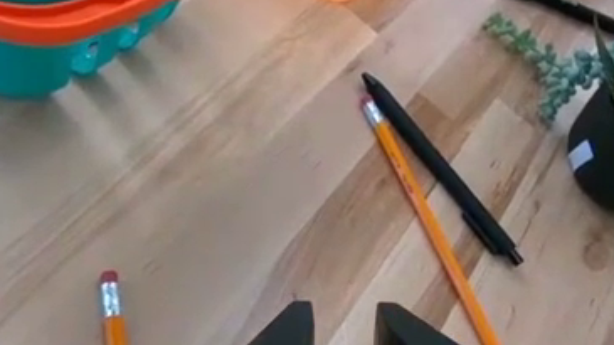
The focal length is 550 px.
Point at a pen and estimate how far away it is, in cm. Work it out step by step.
Pixel: (480, 221)
Opposite edges: (362, 77), (517, 265)
Apparent span = sqrt((517 - 362)^2 + (265 - 77)^2) = 244 px
Physical span: about 14.8 cm
Depth = focal length * physical span / apparent span = 550 * 14.8 / 244 = 33.4 cm
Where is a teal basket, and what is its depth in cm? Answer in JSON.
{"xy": [21, 71], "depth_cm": 22.7}
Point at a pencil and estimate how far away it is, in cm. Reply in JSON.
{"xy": [488, 339], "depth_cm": 29.0}
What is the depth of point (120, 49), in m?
0.284
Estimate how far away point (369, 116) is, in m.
0.331
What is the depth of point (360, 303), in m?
0.275
